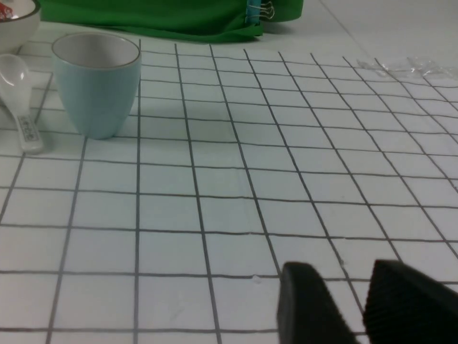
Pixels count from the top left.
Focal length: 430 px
Q1. how long is the cup actually, not in the image
Report lengths in millimetres. Number only.
A1. 94

Q2. Ignore everything else; how wide is the cup in millimetres? Number only.
A2. 66

Q3. What is the Euclidean distance between the plain white ceramic spoon at <10, 79> and the cup at <95, 58> in millimetres? Number only.
A3. 97

Q4. depth of the cup
Report lengths in millimetres. Number only.
A4. 388

